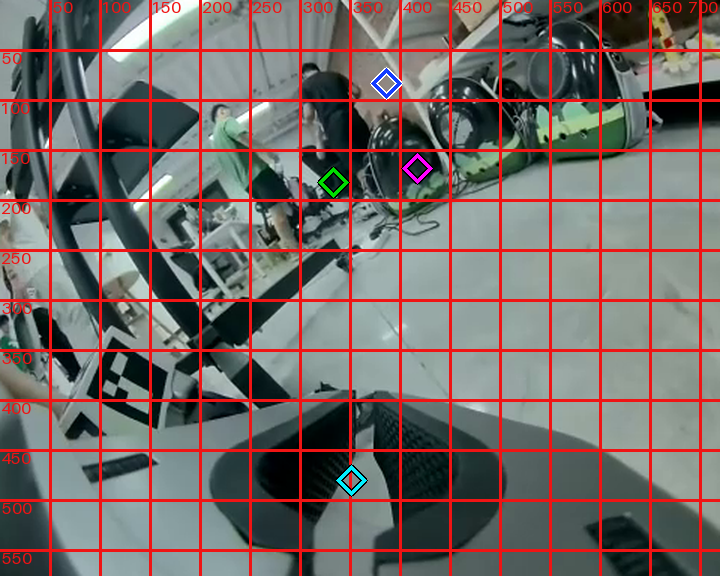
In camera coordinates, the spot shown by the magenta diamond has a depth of 84.0 cm.
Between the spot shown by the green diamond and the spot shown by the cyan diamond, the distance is 289.7 cm.
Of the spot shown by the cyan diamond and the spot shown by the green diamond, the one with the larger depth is the spot shown by the green diamond.
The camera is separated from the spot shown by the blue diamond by 215.4 cm.
